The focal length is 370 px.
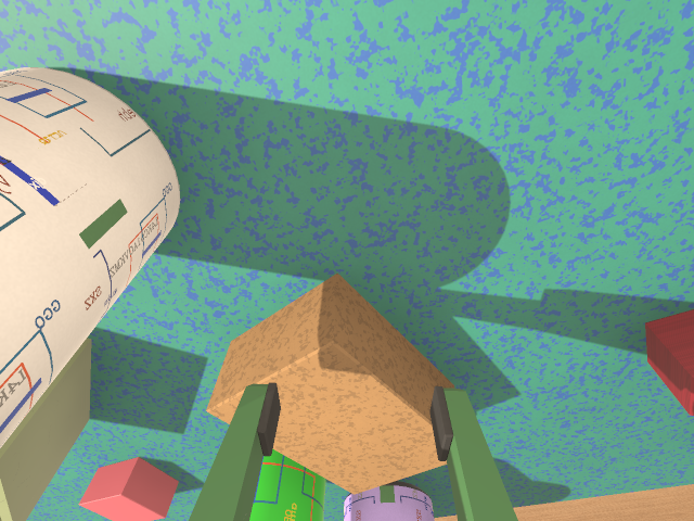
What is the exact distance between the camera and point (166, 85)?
11.3 cm

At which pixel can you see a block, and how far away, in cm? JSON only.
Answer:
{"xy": [130, 492], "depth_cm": 23.8}

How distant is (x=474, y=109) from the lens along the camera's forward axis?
11.5cm

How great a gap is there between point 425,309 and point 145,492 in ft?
0.761

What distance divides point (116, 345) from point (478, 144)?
0.190 meters

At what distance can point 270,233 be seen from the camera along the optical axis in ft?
0.472

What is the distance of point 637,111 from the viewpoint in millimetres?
115

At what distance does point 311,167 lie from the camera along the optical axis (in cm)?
12.7

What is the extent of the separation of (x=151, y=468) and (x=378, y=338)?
0.215m

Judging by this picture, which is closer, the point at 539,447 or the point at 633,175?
the point at 633,175

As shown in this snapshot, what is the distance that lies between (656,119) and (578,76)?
0.103 ft

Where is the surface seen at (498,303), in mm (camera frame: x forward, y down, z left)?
(163, 19, -67)

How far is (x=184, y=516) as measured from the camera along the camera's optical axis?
312 mm

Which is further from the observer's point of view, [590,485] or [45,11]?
[590,485]

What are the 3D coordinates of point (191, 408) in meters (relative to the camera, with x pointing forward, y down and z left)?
(0.216, 0.087, 0.092)

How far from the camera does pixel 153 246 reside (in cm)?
11.9

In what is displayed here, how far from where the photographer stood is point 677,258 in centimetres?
14.7

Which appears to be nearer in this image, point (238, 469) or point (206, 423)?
point (238, 469)

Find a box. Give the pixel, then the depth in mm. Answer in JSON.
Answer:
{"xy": [338, 388], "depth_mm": 138}
